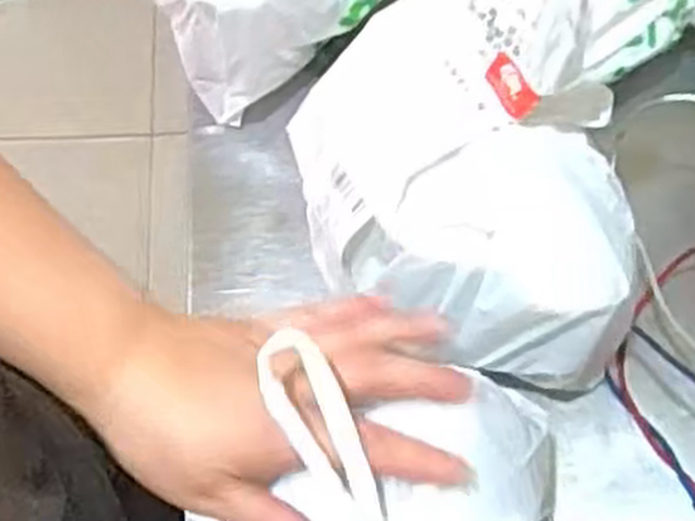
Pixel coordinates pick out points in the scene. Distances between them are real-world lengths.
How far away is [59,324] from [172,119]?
116.9 centimetres

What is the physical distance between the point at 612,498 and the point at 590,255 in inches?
6.26

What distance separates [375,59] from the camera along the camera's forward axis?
0.531 metres

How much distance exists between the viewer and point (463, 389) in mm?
447

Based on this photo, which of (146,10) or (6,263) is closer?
(6,263)

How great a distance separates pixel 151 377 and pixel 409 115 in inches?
7.34

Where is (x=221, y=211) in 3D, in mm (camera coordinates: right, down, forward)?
(-81, -31, 628)

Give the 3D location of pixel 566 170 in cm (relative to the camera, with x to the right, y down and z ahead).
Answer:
(10.5, -4.2, 48.7)

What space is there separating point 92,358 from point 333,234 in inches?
5.85

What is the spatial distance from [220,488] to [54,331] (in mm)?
95

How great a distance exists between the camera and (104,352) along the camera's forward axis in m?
0.410

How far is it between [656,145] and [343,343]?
30.0 cm

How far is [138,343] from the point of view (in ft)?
1.372

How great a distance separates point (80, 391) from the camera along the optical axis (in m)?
0.404

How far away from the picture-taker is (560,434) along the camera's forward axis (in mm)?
563

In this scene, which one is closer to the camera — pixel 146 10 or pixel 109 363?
pixel 109 363

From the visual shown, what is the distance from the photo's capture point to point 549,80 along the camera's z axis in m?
0.449

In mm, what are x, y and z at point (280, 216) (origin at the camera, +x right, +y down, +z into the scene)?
(-42, -27, 611)

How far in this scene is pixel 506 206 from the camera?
1.559 feet

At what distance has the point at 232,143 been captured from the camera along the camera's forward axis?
649mm
